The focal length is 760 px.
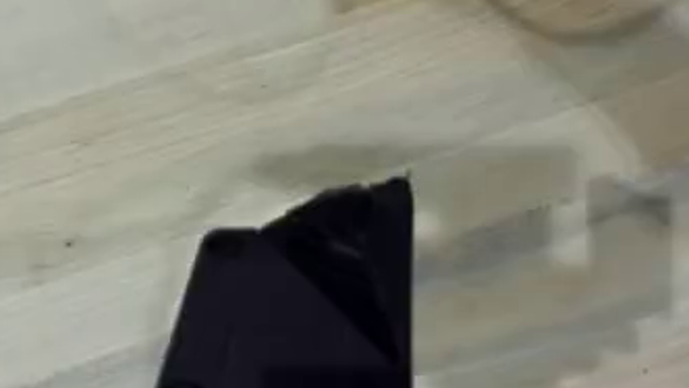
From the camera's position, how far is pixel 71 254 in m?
0.43

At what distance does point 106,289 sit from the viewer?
42.5cm

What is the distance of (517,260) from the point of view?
412mm

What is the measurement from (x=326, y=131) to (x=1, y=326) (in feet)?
0.67

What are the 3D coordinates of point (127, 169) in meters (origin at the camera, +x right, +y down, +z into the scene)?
(-0.117, -0.014, 0.425)

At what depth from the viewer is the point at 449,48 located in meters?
0.41

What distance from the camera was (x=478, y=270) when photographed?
0.41 metres

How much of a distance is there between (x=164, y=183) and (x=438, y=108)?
15.5cm

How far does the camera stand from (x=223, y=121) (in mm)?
422

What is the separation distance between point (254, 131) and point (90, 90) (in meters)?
0.09

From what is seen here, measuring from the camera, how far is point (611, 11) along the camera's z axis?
1.340 feet

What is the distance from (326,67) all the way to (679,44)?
199mm

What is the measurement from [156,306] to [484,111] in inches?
8.17

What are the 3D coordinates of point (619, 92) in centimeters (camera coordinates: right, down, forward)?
(15.4, -5.7, 40.8)

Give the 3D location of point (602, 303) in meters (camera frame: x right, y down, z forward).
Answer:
(0.142, 0.060, 0.409)

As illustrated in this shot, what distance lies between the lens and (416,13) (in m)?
0.41

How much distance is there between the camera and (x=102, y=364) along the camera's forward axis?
1.397 ft
